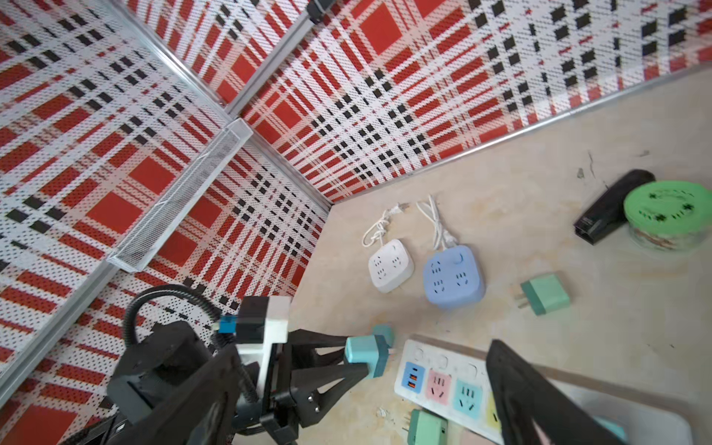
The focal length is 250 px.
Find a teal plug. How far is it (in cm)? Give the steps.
Location: (428, 427)
Opposite edges: (409, 427), (446, 428)
Size in pixels = sqrt((446 - 409)^2 + (428 - 427)^2) = 37 px
Real size: about 5.1 cm
Distance = focal length * real size / size in pixels = 250 * 5.1 / 37 = 34.5 cm
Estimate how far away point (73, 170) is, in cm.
53.0
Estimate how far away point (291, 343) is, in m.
0.280
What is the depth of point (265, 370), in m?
0.241
